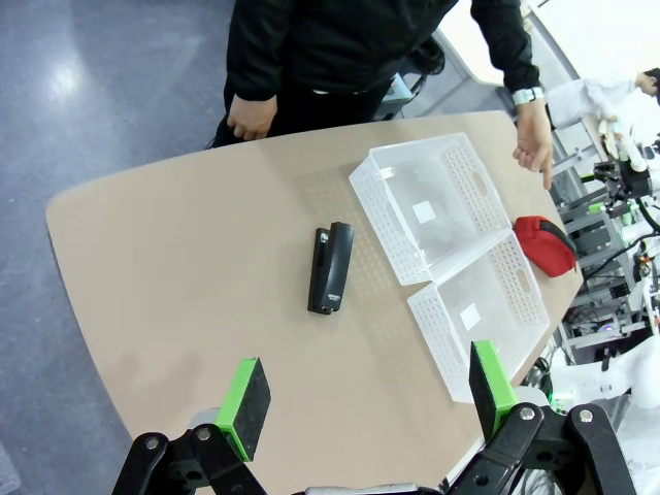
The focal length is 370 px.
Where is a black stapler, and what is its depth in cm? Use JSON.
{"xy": [333, 242], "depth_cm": 47.1}
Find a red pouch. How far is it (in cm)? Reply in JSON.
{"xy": [549, 248], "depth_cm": 78.6}
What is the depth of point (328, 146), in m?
0.583
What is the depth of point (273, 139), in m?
0.530
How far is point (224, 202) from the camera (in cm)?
46.0
